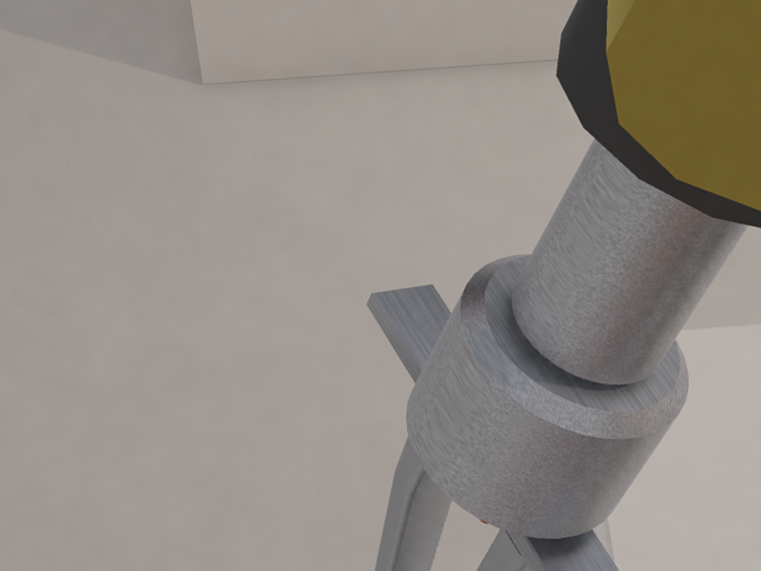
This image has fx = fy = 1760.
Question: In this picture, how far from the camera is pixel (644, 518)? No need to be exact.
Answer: Estimated at 3ft.

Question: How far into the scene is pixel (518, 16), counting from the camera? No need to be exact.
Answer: Close to 7ft.

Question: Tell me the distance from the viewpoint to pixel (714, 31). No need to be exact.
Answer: Approximately 1ft.

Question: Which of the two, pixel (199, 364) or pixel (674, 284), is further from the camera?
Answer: That's pixel (199, 364).

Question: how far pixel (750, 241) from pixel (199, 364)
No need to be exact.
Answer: They're about 2ft apart.

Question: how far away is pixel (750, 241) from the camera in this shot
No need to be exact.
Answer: Roughly 6ft.

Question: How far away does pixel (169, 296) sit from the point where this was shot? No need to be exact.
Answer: The depth is 6ft.

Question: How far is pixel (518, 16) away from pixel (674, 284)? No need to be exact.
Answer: It comes to 5ft.

